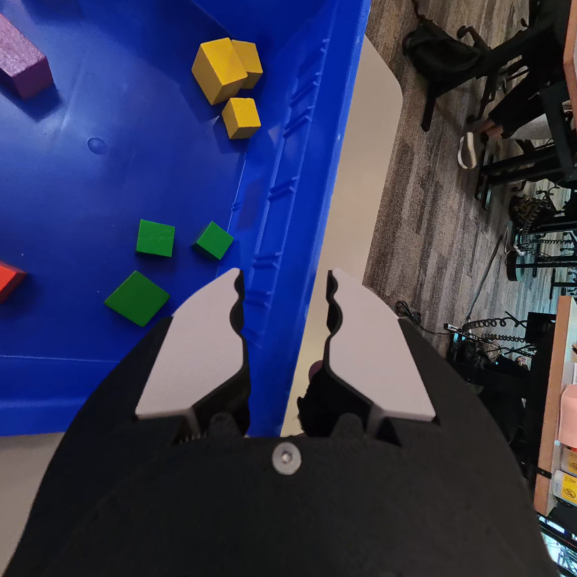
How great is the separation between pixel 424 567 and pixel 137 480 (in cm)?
5.0

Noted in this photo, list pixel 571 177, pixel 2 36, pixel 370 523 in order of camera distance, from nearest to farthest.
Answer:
pixel 370 523 < pixel 2 36 < pixel 571 177

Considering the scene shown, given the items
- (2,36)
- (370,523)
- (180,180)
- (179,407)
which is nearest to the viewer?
(370,523)

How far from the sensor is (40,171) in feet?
0.45

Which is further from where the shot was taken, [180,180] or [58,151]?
[180,180]

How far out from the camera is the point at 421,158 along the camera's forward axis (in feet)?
5.65

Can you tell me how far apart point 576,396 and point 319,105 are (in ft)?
4.19

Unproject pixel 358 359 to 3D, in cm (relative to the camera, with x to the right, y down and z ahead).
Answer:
(2.2, 2.2, 7.6)

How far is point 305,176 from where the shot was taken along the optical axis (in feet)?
0.46

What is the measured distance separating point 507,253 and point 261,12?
3.75 metres

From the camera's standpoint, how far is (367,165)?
300mm

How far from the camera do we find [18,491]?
139 mm

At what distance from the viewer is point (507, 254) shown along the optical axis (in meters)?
2.91

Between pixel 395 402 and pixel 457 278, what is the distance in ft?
8.31

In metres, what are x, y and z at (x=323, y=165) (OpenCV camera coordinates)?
(0.019, -0.065, 0.130)

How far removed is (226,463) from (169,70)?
23.3 cm

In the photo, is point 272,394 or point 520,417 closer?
point 272,394

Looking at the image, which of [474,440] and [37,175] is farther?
[37,175]

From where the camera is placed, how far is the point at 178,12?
0.17 m

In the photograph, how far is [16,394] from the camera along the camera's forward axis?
107mm

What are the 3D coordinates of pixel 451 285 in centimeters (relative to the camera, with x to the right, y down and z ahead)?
(137.9, -3.1, 209.5)

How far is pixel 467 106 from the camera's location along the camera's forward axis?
6.884ft

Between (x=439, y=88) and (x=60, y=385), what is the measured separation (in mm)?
2389
